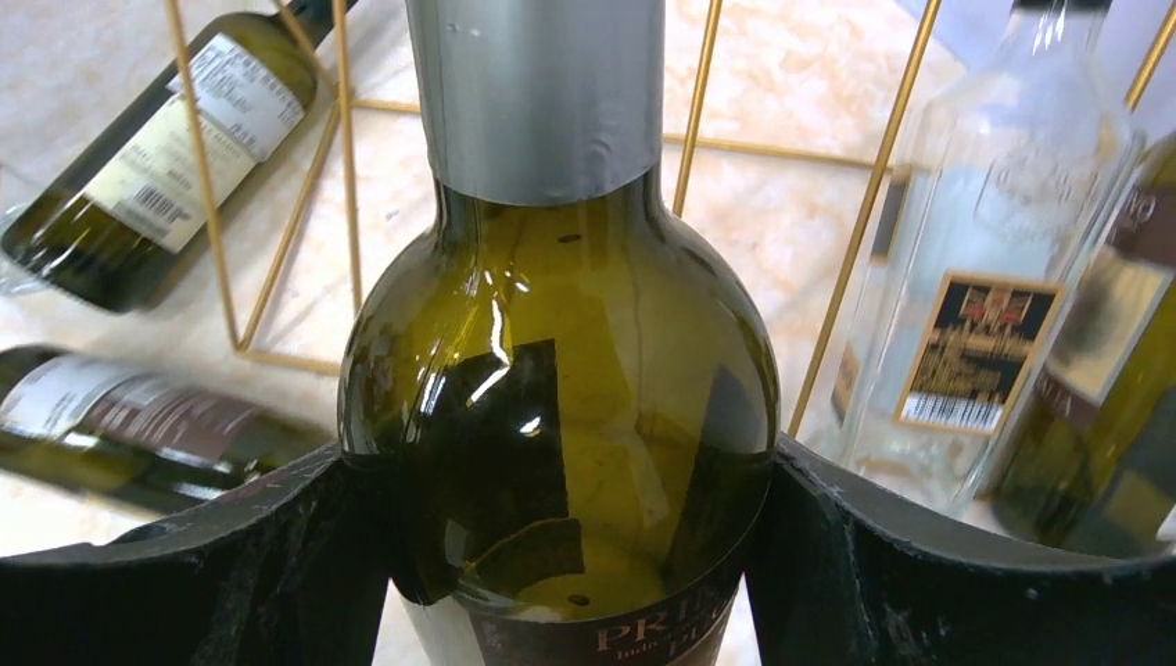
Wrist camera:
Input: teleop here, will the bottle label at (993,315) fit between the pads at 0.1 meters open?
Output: Yep
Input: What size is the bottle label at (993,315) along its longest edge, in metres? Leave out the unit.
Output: 0.070
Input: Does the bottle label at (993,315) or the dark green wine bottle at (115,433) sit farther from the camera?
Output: dark green wine bottle
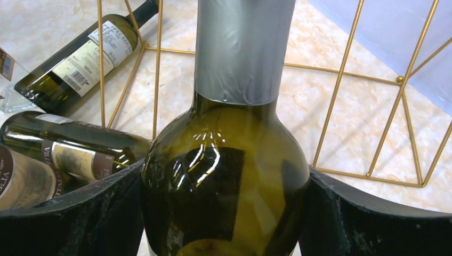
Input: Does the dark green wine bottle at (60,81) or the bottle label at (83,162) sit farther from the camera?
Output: dark green wine bottle
